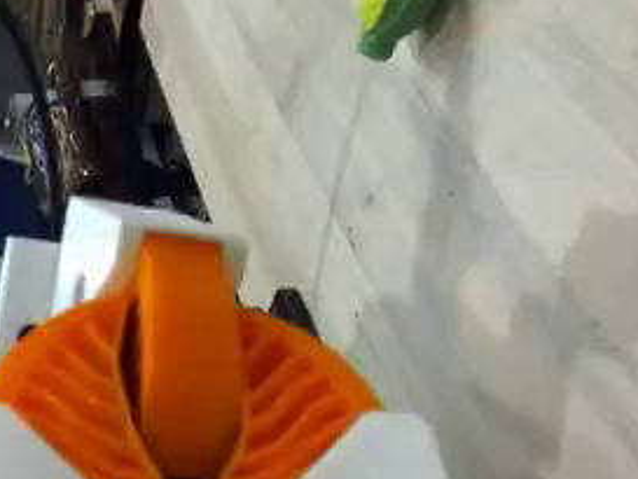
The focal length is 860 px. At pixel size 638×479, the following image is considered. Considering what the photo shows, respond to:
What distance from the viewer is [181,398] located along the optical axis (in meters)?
0.128

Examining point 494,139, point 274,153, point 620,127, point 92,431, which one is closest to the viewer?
point 92,431

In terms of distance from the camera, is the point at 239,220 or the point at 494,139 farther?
the point at 239,220

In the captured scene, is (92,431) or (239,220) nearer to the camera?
(92,431)

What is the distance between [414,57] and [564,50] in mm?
81

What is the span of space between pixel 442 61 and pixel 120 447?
26.0cm

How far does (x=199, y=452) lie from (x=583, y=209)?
0.627 ft

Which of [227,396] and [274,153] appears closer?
[227,396]

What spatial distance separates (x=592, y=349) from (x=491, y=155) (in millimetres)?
80

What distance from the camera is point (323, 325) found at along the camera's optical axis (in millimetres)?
417

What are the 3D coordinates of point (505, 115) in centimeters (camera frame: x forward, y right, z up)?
(31.7, 6.3, 4.3)

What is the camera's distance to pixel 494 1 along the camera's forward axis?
1.063 ft

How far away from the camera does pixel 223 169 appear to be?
531 mm

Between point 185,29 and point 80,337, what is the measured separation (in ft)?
1.591

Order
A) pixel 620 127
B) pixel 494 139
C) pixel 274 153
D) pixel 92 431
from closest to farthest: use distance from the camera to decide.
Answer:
pixel 92 431
pixel 620 127
pixel 494 139
pixel 274 153

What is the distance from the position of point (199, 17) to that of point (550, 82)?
1.074 feet

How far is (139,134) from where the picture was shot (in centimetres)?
69.9

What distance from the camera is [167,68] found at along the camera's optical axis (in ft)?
2.052

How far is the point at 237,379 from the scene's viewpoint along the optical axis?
132mm

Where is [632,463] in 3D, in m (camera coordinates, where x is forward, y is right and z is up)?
(0.265, 0.090, -0.066)

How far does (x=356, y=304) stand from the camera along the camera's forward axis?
0.394 metres

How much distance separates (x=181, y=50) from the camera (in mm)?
602

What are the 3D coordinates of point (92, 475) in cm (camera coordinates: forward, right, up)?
(11.2, -3.1, -3.2)
